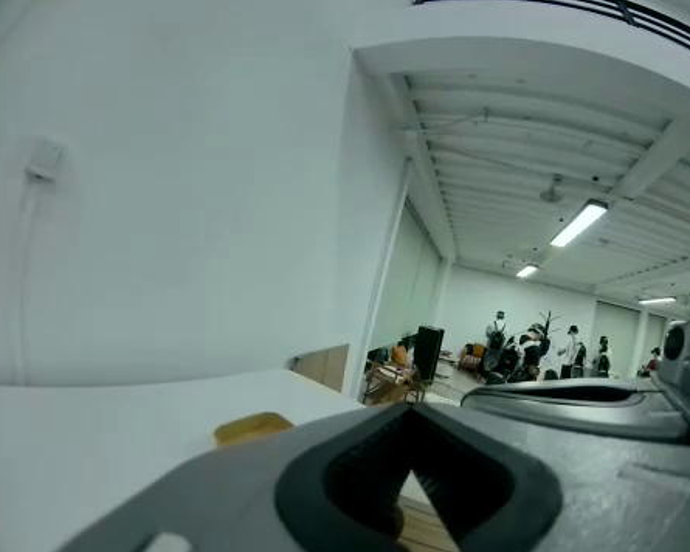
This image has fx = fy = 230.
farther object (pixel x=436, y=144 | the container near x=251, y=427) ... pixel x=436, y=144
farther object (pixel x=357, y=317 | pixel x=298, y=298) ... pixel x=357, y=317
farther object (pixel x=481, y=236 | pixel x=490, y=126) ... pixel x=481, y=236
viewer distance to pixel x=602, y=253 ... 2.00 m
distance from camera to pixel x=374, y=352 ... 2.61 m
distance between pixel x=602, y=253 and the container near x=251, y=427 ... 4.06 m
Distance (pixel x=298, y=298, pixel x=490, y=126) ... 1.75 m
